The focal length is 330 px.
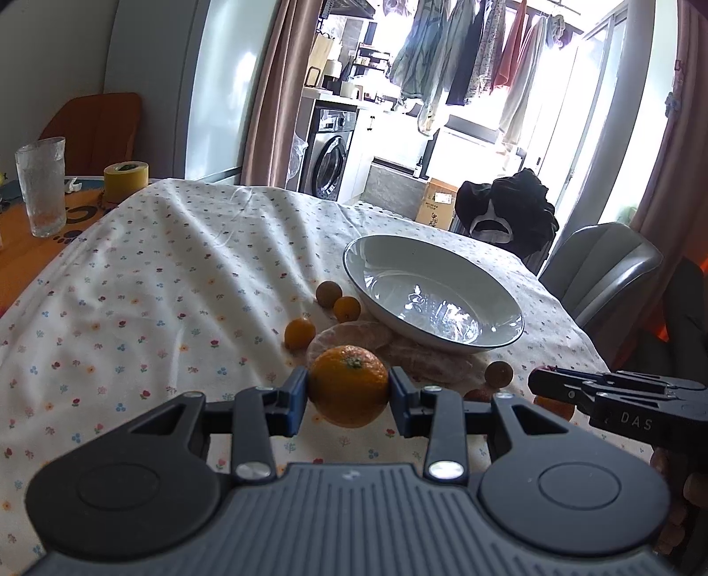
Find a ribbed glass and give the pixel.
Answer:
(41, 186)

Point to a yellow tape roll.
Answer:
(126,179)

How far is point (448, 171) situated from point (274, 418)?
2898 millimetres

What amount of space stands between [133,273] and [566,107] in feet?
7.872

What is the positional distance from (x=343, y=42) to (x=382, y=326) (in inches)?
116.88

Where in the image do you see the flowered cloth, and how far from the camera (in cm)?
[155, 275], 29.4 cm

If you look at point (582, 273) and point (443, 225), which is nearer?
point (582, 273)

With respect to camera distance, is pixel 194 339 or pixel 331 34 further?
pixel 331 34

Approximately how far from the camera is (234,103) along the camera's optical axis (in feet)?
3.151

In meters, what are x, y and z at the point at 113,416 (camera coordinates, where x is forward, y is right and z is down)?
(0.167, -0.157, 0.080)

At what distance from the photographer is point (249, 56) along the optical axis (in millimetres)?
887

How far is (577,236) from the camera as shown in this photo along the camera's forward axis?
97.6cm

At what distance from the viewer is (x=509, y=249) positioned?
1203mm

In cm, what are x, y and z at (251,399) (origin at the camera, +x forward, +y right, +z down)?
(9.2, -2.9, 3.1)

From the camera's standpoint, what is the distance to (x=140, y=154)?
876 millimetres

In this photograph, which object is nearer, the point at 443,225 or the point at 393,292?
the point at 393,292

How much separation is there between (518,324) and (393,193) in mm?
2655

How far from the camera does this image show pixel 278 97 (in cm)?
107.0

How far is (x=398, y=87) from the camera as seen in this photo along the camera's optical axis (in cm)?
185.9

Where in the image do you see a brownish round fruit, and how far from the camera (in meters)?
[328, 294], 0.315 meters

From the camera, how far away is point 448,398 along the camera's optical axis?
0.306ft

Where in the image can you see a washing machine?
(329,155)
